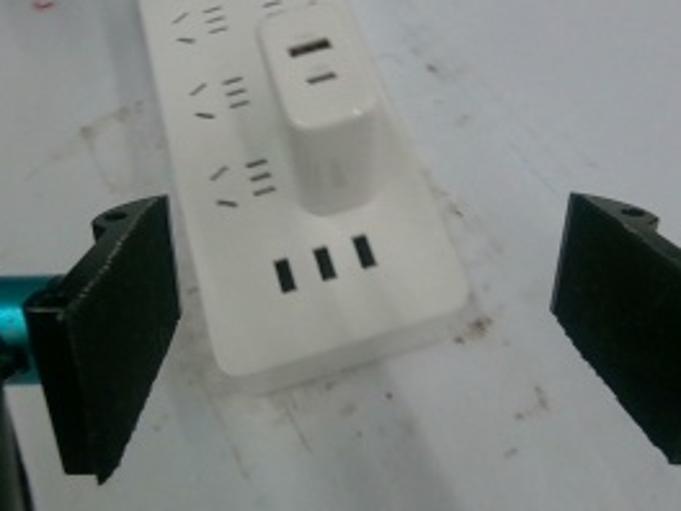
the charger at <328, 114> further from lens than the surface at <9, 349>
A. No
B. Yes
B. Yes

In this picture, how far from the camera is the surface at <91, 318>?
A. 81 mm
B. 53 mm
A. 81 mm

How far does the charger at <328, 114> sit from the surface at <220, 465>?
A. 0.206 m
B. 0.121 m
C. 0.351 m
B. 0.121 m

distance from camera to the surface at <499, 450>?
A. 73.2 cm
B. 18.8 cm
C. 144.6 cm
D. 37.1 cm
B. 18.8 cm

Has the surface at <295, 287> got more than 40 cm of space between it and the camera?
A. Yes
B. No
B. No

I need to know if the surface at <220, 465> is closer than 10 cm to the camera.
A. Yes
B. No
B. No

